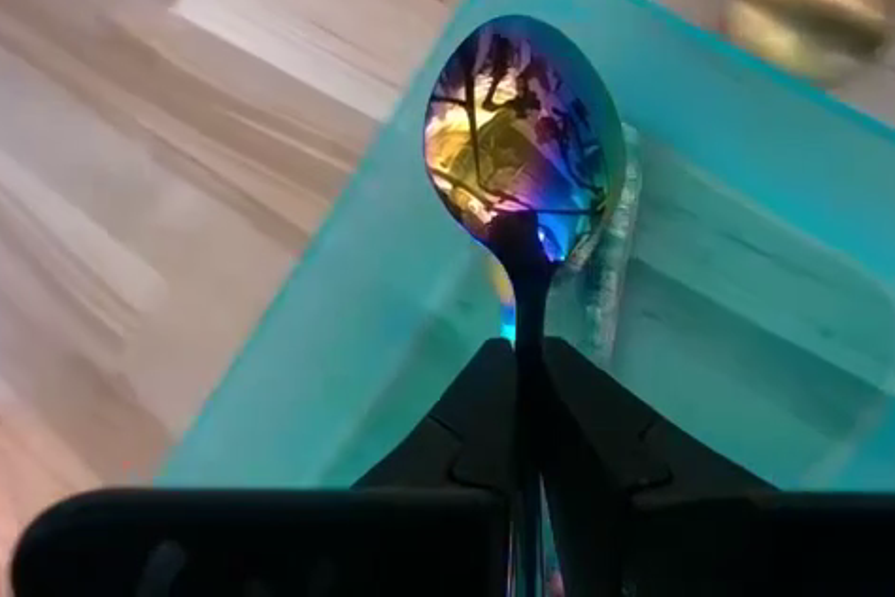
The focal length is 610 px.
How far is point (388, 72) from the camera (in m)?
0.20
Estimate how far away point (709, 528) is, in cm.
4.4
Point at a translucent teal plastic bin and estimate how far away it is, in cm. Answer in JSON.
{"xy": [844, 329], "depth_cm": 14.9}
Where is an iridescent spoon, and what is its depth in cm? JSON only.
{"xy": [522, 123], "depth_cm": 9.9}
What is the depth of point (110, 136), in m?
0.23
